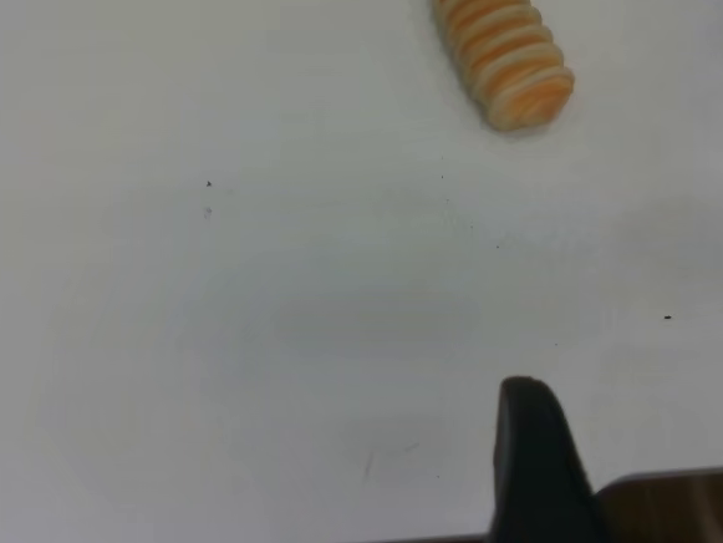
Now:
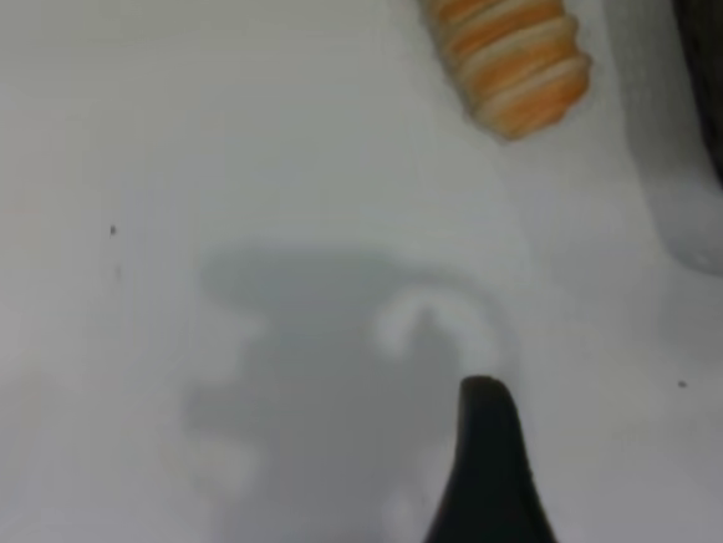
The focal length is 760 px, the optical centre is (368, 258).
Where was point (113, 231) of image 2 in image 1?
[208, 184]
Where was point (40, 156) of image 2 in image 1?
[163, 135]
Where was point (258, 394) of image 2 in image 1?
[305, 306]
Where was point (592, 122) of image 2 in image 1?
[580, 133]
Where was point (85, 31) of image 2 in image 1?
[209, 63]
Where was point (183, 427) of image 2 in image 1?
[241, 327]
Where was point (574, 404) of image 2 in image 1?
[574, 331]
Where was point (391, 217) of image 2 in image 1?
[422, 187]
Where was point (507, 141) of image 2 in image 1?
[512, 136]
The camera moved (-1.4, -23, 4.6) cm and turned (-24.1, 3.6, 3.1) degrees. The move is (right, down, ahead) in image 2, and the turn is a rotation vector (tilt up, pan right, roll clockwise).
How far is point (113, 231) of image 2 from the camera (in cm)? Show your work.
Same point in image 1: (208, 184)
Lens distortion: small
With the camera's turn undone = (208, 184) rotated by (24.1, -3.6, -3.1) degrees = (116, -167)
Shift in y = -167 - 231 = -398 px
Pixels from centre = -167 - 258 = -425 px
Depth = (focal length × move down - pixels from centre × move ahead) / shift = (760 × (-23) - (-425) × 4.6) / (-398) = (-17480 - (-1955)) / (-398) = -15525 / (-398) = 39.0 cm
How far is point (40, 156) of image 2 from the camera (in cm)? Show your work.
Same point in image 1: (163, 135)
Lens distortion: small
With the camera's turn undone = (163, 135) rotated by (24.1, -3.6, -3.1) degrees = (50, -232)
Shift in y = -232 - 156 = -388 px
Pixels from centre = -232 - 258 = -490 px
Depth = (focal length × move down - pixels from centre × move ahead) / shift = (760 × (-23) - (-490) × 4.6) / (-388) = (-17480 - (-2254)) / (-388) = -15226 / (-388) = 39.2 cm
